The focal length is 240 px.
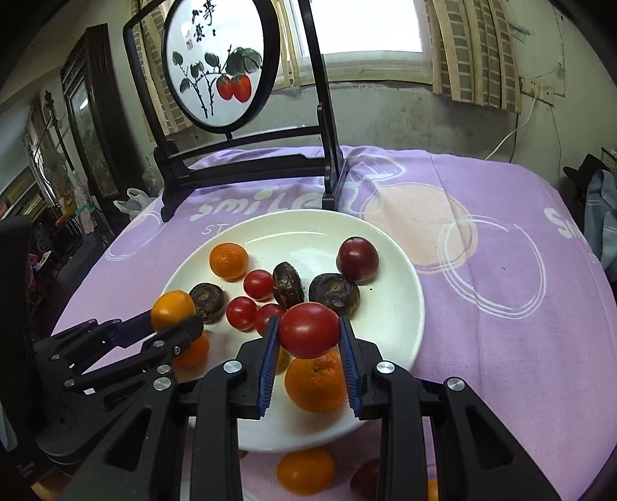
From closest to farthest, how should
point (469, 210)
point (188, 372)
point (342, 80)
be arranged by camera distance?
point (188, 372) → point (469, 210) → point (342, 80)

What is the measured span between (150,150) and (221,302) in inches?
57.82

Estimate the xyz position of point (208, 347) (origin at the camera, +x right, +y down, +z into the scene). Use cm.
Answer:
(-8.9, 7.5, 18.7)

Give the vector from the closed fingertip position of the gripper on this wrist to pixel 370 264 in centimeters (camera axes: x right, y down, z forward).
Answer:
(5.2, -3.5, 7.6)

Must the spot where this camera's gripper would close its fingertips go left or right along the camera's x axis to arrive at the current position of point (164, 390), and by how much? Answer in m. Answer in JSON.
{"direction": "left", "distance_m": 0.049}

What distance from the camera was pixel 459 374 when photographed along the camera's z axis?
0.484ft

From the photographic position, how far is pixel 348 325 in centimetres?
10.8

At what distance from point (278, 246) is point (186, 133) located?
3.781ft

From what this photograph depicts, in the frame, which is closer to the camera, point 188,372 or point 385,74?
point 188,372

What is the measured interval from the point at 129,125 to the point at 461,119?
1.76 m

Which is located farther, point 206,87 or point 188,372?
point 206,87

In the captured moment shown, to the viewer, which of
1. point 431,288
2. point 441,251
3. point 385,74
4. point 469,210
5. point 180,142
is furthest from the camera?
point 180,142

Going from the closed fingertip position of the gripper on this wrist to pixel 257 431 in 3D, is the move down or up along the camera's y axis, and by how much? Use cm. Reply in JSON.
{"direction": "down", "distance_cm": 8.1}

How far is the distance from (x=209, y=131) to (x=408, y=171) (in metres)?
0.35

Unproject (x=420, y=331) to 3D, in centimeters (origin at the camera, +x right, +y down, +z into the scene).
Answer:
(7.9, 4.9, 15.1)

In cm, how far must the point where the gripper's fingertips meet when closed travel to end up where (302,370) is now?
3.4

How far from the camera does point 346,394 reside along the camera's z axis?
0.448ft

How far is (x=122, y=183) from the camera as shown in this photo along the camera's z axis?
3.452 feet

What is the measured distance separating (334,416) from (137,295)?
304 mm

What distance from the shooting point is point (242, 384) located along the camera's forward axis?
0.233ft

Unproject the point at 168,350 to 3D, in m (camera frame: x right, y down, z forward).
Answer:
(-0.076, 0.047, 0.105)

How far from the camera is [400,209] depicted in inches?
11.34

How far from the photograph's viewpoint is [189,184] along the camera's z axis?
432 millimetres

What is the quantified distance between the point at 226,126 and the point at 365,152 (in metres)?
0.26

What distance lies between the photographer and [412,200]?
293 mm

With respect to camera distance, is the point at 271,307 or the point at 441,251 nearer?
the point at 271,307

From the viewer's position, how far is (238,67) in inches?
8.98
